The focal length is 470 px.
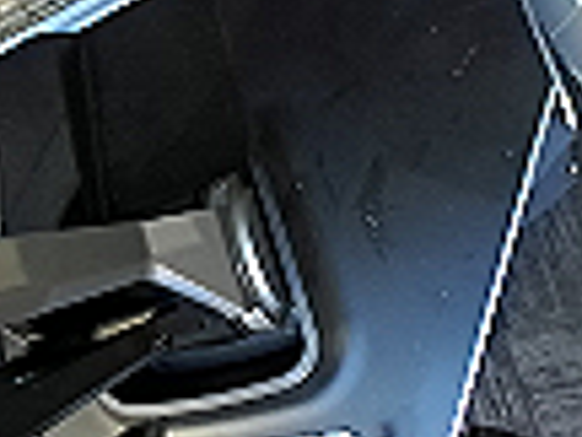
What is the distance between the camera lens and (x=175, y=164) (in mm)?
466

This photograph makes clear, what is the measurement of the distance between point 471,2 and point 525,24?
43 mm

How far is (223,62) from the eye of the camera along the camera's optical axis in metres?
0.469

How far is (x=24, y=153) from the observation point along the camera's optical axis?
1.585 ft

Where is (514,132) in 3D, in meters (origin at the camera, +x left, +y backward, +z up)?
(-0.165, -0.371, 0.064)

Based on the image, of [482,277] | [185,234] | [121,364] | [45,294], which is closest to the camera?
[45,294]

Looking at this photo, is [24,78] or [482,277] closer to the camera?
[482,277]

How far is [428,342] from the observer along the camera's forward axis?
374mm

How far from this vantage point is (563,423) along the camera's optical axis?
647 mm

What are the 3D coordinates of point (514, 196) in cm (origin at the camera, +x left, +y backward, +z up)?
(-16.3, -36.8, 1.6)

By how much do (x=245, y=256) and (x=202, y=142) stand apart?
17.8 cm

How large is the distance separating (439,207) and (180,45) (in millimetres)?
308

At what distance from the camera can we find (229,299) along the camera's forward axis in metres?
0.303

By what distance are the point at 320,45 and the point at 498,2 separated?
0.451 ft

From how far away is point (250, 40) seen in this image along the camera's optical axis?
430mm

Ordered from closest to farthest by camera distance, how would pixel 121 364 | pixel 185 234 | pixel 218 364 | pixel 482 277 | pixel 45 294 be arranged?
pixel 45 294 < pixel 121 364 < pixel 185 234 < pixel 482 277 < pixel 218 364

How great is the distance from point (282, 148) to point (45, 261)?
264 millimetres

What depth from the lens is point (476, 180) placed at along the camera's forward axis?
375 mm

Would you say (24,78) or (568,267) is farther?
(568,267)

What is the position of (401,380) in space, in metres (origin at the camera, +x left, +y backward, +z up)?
(-0.085, -0.377, -0.126)

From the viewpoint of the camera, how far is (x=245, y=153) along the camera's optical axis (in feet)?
1.471

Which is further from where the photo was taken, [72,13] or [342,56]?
[72,13]

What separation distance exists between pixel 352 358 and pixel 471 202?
15.2 cm
